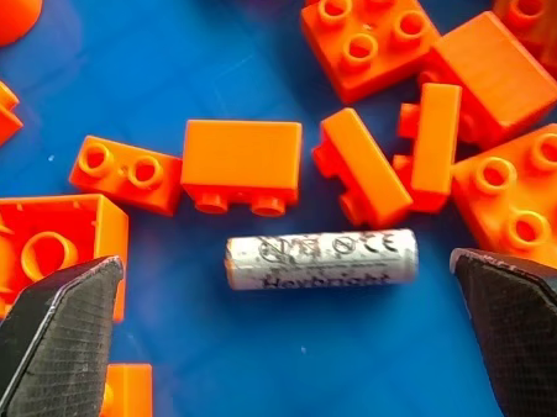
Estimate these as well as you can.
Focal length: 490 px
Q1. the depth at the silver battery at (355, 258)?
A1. Approximately 4.7 inches

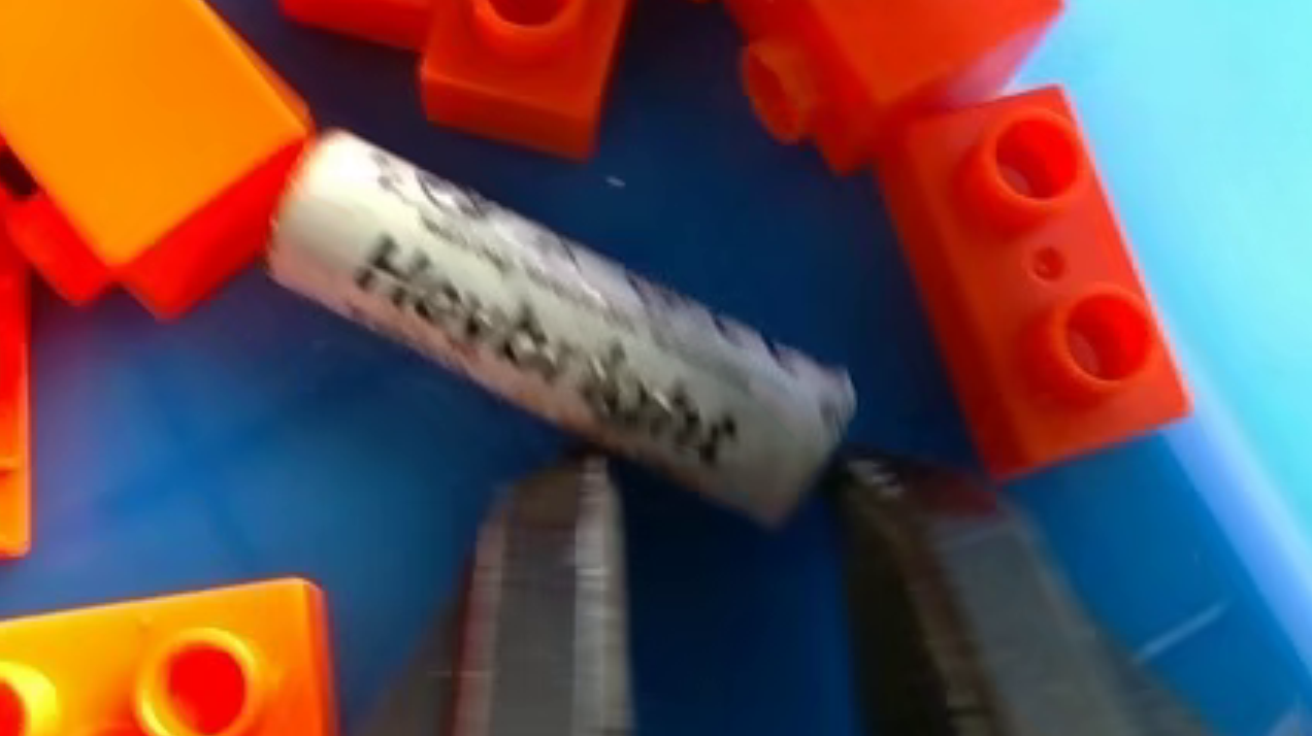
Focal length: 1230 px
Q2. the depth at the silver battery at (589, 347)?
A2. Approximately 3.7 inches

